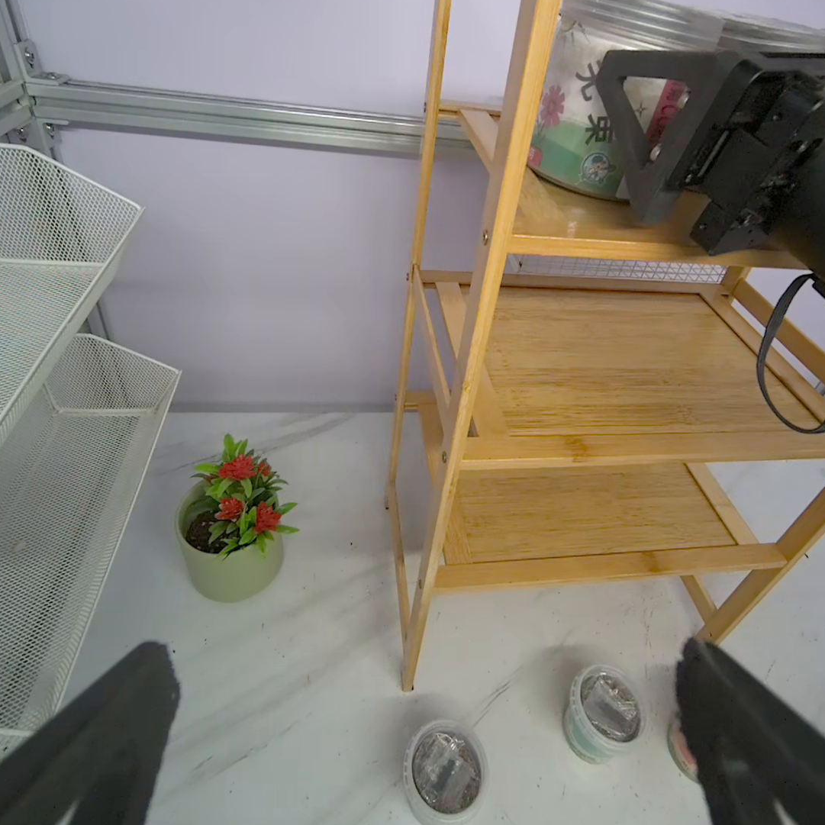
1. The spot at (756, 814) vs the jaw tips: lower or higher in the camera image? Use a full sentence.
In the camera image, the spot at (756, 814) appears lower than the jaw tips.
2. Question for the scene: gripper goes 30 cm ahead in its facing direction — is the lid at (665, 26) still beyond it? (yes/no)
no
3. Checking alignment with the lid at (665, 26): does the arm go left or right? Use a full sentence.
To bring the tool in line with the lid at (665, 26), nudge it right.
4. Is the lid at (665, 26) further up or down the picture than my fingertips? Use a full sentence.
In the picture, the lid at (665, 26) appears further up.
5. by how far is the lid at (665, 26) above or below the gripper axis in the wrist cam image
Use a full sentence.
In the gripper frame, the vertical correction needed to align with the lid at (665, 26) is 11.8 cm up.
